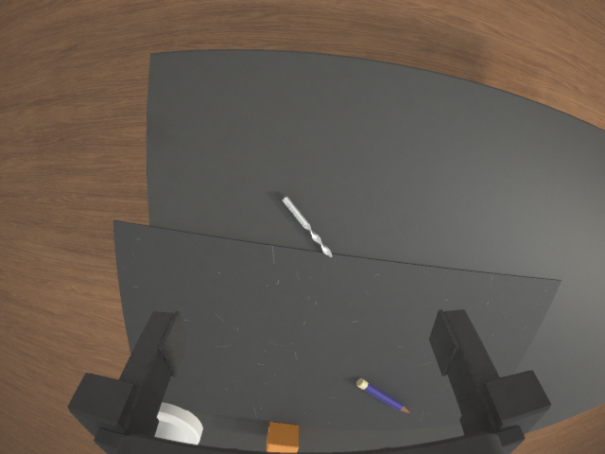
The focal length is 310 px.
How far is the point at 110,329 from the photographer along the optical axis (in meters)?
1.07

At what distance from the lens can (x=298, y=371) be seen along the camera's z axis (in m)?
0.32

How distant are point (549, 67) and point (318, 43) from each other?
0.80 metres

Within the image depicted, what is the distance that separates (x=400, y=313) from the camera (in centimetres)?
29.4

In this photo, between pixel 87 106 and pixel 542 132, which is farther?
pixel 87 106

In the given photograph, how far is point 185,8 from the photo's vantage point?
27.81 inches

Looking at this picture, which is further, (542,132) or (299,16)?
(299,16)

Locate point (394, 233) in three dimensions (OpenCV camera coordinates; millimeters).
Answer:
(81, 5, 268)

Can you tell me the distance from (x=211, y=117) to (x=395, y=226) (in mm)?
181

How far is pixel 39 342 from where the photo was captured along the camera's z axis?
1.13m

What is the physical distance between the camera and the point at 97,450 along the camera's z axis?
1.46 metres

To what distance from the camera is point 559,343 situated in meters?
0.33

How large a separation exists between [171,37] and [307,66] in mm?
763

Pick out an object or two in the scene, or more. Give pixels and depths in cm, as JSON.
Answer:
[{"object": "pen", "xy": [380, 395], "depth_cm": 32.2}, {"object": "cube", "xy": [283, 438], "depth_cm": 32.8}]

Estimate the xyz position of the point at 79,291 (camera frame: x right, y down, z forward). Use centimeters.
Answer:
(-88.5, 25.7, 101.1)

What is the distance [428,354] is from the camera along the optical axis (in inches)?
12.38

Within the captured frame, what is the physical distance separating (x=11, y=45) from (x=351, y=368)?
1.49 metres

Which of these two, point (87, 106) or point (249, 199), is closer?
point (249, 199)
